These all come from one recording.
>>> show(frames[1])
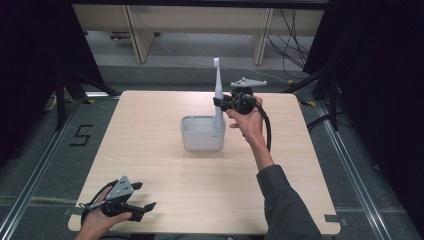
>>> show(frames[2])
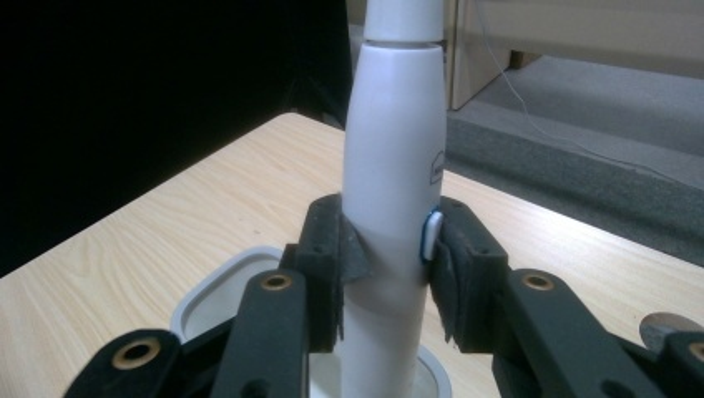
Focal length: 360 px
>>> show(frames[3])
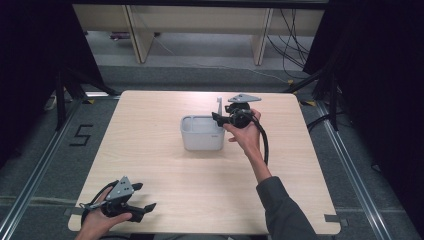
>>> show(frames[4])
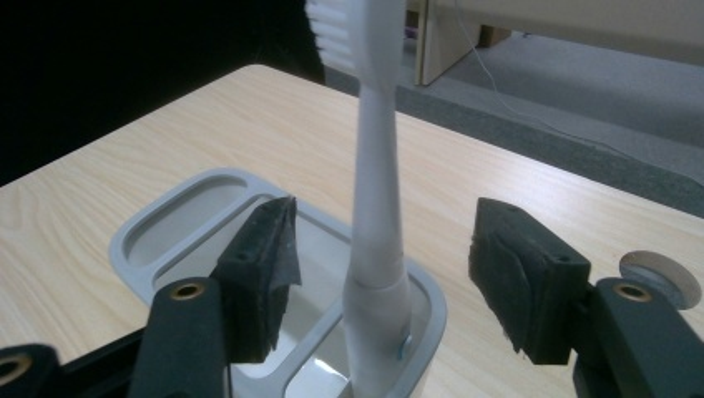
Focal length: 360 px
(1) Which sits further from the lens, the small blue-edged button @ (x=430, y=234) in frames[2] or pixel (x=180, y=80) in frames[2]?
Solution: Pixel (x=180, y=80) in frames[2]
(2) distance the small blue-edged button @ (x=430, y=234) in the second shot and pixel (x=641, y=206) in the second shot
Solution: 159 cm
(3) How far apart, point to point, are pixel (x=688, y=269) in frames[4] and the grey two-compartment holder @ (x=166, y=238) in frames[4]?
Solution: 35 cm
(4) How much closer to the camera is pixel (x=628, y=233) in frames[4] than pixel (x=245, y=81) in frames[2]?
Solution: 84 cm
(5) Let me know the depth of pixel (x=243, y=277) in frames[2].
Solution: 23 cm
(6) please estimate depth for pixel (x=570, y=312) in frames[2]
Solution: 6 cm
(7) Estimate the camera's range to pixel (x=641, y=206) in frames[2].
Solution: 130 cm
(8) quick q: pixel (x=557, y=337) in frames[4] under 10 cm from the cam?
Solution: Yes
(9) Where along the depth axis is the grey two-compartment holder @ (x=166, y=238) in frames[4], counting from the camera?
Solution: 18 cm
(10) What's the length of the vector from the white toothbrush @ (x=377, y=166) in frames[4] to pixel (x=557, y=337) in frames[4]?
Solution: 5 cm
